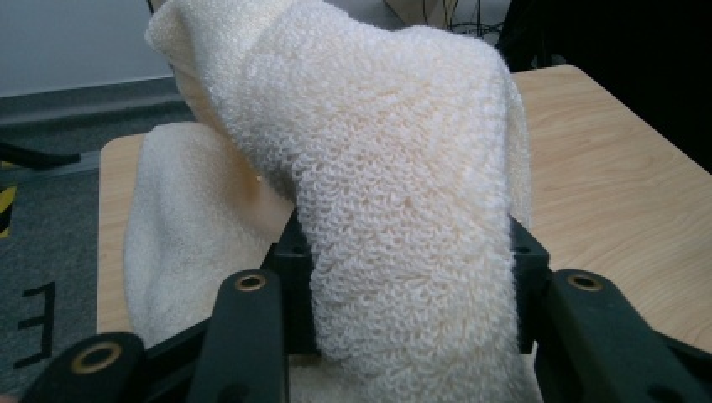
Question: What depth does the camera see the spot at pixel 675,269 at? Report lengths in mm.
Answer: 427 millimeters

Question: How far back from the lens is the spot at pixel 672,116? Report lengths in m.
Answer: 1.019 meters

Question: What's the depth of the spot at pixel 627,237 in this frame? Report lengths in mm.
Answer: 448 millimeters

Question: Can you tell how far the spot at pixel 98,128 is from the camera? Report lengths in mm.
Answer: 1260 millimeters

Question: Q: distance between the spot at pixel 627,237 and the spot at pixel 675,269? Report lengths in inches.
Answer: 2.3 inches

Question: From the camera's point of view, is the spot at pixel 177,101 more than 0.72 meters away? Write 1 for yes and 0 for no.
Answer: 1

